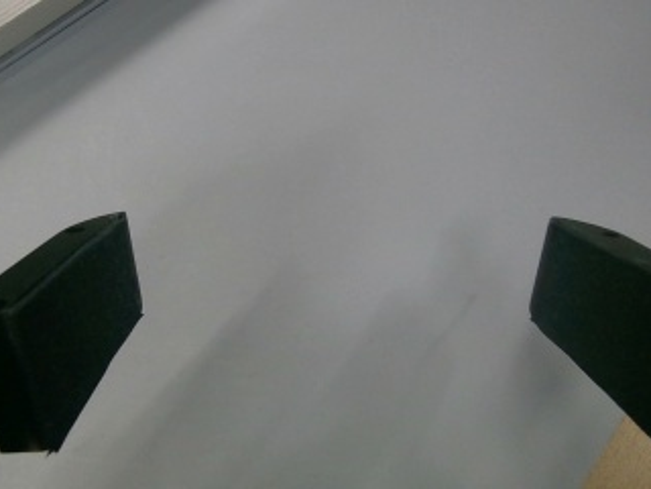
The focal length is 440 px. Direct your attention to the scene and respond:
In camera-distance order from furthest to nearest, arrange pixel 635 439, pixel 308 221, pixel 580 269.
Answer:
pixel 308 221
pixel 635 439
pixel 580 269

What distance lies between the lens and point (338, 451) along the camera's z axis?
0.364ft

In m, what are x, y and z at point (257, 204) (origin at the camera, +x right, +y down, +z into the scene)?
(-0.023, -0.013, 0.145)

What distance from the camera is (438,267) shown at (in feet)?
0.435

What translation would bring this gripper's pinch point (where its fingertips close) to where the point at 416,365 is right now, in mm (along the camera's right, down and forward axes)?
(19, 30, 8)

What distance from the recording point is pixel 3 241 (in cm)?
14.4

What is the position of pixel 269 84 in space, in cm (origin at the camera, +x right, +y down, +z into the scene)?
(-2.2, -6.2, 17.0)

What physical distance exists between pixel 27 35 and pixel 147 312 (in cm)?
14.0

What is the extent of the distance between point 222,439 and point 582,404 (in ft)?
0.302

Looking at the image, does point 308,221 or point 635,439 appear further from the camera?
point 308,221

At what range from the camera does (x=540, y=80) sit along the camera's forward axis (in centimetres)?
16.4

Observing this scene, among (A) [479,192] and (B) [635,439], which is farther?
(A) [479,192]

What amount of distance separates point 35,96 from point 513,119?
0.610ft

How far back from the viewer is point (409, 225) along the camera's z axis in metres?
0.139

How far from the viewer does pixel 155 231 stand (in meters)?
0.143

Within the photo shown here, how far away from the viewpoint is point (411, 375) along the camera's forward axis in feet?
0.389

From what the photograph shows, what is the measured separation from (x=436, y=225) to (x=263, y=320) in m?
0.061

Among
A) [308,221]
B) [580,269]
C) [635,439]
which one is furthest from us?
[308,221]

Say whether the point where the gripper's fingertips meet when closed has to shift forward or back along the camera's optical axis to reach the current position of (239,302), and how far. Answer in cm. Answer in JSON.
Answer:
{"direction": "forward", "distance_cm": 1.8}

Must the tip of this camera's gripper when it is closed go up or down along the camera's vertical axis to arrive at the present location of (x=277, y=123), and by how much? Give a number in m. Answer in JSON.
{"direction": "up", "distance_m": 0.046}

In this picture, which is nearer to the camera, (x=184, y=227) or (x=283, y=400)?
(x=283, y=400)

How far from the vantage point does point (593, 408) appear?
0.113 metres

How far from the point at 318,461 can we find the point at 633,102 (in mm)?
157

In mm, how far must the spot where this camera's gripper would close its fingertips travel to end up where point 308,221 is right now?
33

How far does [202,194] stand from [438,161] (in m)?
0.080

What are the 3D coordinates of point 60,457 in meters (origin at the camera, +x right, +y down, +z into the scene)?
(-0.071, 0.056, 0.113)

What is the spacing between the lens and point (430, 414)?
0.114 m
